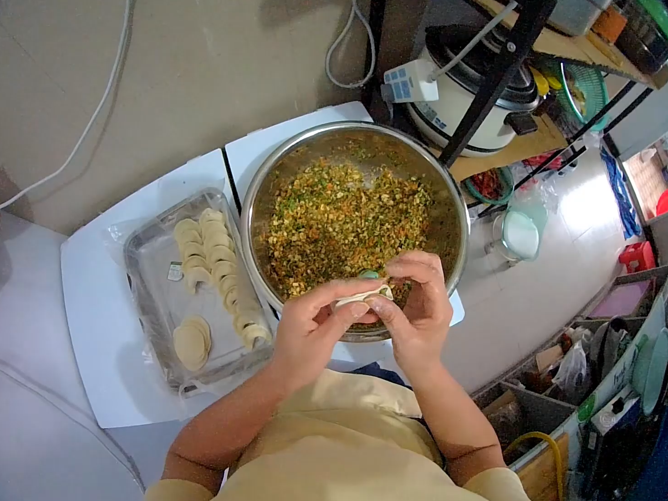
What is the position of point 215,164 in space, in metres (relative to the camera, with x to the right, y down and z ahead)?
(-0.260, -0.194, 0.562)

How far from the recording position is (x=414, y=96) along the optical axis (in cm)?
41.3

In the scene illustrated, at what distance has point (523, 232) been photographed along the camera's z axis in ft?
4.070

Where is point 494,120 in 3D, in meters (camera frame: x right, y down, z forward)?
(0.293, -0.238, 0.408)

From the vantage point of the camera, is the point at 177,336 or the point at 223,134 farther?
the point at 223,134

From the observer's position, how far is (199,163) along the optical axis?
22.50 inches

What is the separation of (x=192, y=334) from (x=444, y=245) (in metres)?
0.487

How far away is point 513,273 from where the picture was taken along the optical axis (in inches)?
52.98

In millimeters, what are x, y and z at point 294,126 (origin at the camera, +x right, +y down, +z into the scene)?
(-84, -268, 557)

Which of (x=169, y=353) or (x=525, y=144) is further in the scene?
(x=525, y=144)

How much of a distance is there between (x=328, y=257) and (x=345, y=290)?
24.1 centimetres

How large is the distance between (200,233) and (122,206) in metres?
0.246

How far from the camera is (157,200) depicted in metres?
0.514

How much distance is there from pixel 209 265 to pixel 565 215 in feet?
7.627

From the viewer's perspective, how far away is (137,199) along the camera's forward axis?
52.5 cm

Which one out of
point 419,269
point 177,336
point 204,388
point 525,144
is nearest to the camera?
point 419,269

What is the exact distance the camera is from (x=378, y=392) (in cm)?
38.2

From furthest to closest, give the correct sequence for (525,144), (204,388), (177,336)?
(525,144) → (177,336) → (204,388)

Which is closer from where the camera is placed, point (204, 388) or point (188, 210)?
point (204, 388)

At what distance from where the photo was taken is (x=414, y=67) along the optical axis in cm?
36.3

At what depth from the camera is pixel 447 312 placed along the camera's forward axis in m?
0.240

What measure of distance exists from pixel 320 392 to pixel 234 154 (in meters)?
0.495

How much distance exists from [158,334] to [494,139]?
2.477 ft
